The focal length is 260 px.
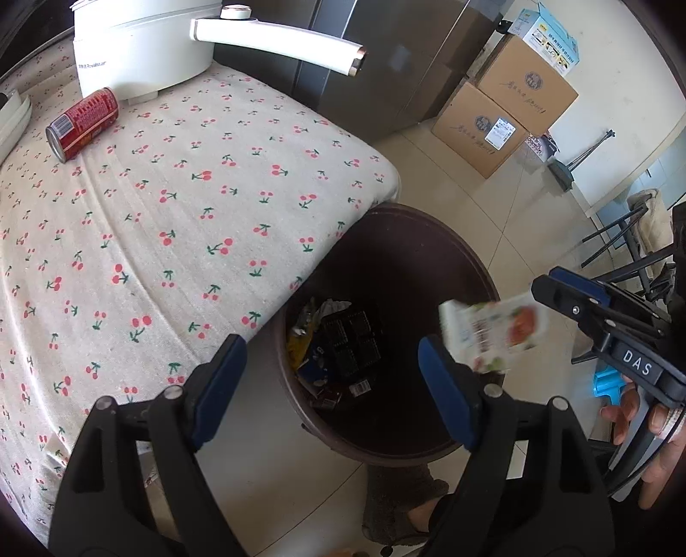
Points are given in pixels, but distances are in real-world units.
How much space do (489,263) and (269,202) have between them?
75.6 cm

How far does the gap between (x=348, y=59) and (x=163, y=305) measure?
0.874 ft

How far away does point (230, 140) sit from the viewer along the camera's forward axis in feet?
0.720

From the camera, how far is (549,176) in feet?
4.920

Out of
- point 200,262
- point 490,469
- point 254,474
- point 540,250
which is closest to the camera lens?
point 490,469

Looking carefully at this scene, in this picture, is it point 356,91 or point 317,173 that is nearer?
point 317,173

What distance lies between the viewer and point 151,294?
13.6 cm

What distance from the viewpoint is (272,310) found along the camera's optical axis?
6.36 inches

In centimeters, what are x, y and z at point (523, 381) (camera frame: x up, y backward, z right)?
(-32.6, -57.2, 56.2)

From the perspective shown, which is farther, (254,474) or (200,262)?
(254,474)

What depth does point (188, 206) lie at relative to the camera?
6.82 inches

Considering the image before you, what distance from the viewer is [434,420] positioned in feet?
0.798

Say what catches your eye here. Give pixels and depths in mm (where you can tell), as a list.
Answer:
- cherry-print tablecloth (180,222): 165 mm
- red can (82,124)
- white snack bag (493,332)
- white electric pot (142,47)
- dark brown trash bin (429,239): 300 mm

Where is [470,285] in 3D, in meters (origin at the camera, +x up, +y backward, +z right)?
(-0.018, -0.291, 0.169)

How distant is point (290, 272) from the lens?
173 millimetres

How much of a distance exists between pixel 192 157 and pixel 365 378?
0.409m

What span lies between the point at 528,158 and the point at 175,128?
2092 millimetres

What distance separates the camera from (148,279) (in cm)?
14.0
